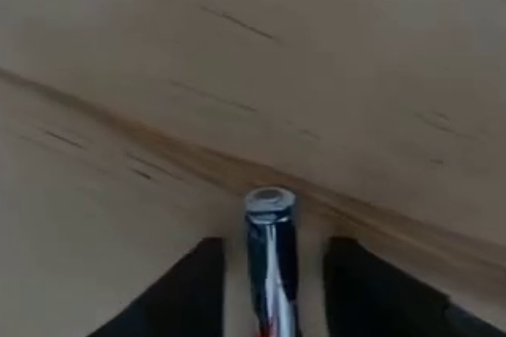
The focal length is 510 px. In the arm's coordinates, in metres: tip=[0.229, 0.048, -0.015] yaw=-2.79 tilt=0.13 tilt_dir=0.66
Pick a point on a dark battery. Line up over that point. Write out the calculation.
Dark battery: pixel (270, 262)
Going straight down, the gripper lands at: (276, 248)
Error right in the picture ≈ -0.001 m
Error up in the picture ≈ 0.004 m
Picture right, in the arm's axes = (cos(yaw), sin(yaw)) = (cos(-2.79), sin(-2.79)) = (-0.939, -0.344)
Picture up, in the arm's axes = (-sin(yaw), cos(yaw)) = (0.344, -0.939)
Move = error right · picture right + error up · picture up = -0.001 · (-0.939, -0.344) + 0.004 · (0.344, -0.939) = (0.002, -0.003) m
Goal = tip + move = (0.229, 0.048) + (0.002, -0.003) = (0.231, 0.045) m
Distance to move = √(0.002² + (-0.003)²) = 0.004 m
Lined up already (within 0.02 m)? 0.004 < 0.02, so yes
